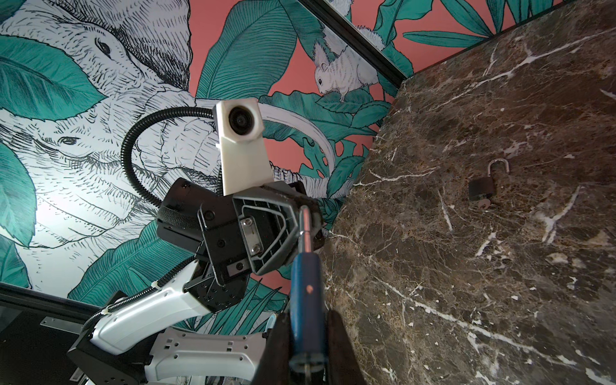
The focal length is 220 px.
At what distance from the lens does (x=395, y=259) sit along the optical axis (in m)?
0.43

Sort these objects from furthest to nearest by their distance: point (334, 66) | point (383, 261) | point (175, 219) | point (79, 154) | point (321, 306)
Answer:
point (334, 66)
point (79, 154)
point (383, 261)
point (175, 219)
point (321, 306)

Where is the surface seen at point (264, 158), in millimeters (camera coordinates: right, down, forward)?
(-39, -36, 206)

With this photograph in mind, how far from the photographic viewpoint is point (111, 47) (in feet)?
1.69

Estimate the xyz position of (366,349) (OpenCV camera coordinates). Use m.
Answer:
(0.113, 0.259, 0.400)

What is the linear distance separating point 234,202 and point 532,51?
531 mm

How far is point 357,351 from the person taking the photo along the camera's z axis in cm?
41.5

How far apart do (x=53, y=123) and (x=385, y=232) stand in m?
0.81

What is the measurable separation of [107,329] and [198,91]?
52.3 centimetres

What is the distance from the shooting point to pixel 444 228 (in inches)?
14.42

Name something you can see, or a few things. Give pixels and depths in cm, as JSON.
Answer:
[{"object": "small black padlock", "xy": [481, 189], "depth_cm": 33.0}]

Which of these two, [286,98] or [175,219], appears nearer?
[175,219]

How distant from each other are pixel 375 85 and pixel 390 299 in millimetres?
635

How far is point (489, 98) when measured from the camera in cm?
39.4

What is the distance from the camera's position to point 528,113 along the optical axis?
0.33 metres

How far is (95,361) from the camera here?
0.30 meters

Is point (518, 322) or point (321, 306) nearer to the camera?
point (321, 306)

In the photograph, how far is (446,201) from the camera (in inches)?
15.11
